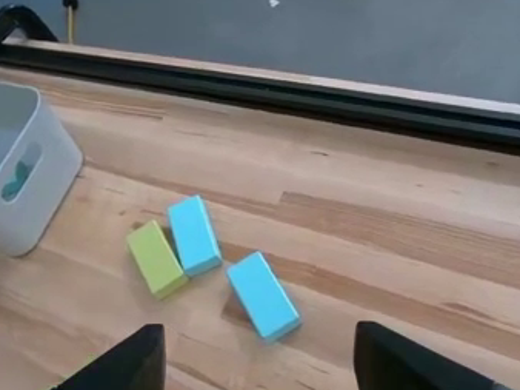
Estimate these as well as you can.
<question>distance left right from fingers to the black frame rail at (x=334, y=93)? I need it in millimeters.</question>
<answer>84 mm to the right</answer>
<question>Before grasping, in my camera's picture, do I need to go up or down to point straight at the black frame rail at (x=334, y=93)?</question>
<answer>Up</answer>
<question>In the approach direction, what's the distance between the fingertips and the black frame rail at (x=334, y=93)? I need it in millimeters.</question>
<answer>Approximately 337 mm</answer>
